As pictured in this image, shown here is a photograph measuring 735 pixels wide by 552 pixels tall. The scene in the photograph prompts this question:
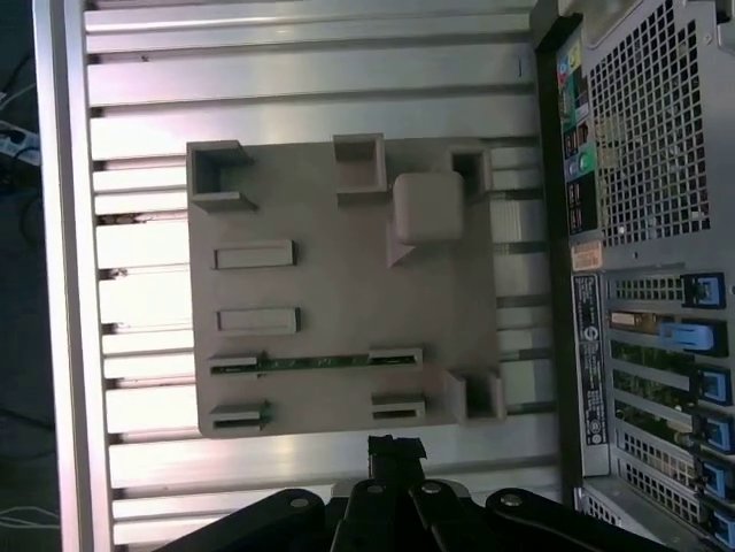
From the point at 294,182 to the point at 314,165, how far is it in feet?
0.06

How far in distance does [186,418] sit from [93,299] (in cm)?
10.9

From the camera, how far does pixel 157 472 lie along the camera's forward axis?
327 mm

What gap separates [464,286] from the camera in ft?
1.07

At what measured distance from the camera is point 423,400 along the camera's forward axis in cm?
30.5

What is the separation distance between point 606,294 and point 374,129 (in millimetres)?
200

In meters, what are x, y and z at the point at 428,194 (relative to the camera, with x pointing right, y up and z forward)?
(0.026, 0.036, 0.189)

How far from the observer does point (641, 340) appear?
272 mm

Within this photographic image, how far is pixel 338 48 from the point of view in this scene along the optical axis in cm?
33.5

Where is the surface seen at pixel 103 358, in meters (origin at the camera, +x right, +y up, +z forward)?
(-0.190, -0.055, 0.329)

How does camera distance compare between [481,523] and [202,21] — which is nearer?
[481,523]

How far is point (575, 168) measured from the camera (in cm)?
30.5

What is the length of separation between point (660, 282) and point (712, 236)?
69mm

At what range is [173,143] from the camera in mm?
330

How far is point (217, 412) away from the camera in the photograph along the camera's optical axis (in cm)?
30.3

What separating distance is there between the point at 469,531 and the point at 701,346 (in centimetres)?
16.3

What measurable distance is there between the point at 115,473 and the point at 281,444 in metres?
0.12

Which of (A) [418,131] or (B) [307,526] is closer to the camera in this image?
(B) [307,526]

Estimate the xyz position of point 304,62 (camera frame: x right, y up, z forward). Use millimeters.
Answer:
(-45, 162, 333)

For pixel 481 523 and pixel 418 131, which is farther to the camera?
pixel 418 131

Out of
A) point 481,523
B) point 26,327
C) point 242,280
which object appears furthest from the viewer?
point 26,327

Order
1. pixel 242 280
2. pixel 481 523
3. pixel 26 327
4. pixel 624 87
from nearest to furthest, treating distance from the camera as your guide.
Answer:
1. pixel 481 523
2. pixel 624 87
3. pixel 242 280
4. pixel 26 327

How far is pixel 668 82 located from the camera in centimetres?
21.1
